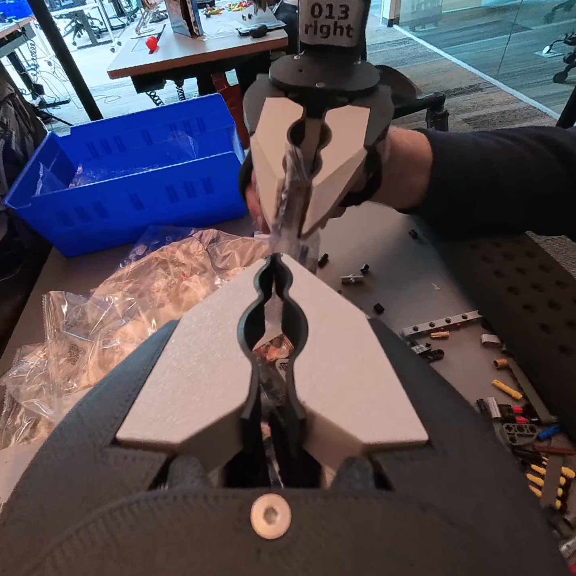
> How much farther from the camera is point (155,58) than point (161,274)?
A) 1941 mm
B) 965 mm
B
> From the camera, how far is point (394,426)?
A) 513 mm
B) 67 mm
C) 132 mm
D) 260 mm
B
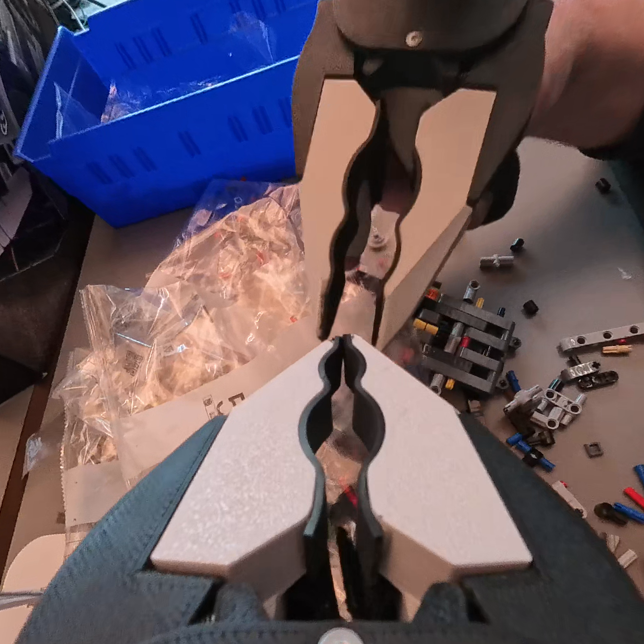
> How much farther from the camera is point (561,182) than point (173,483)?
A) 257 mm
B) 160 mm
A
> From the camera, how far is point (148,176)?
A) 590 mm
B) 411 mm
B
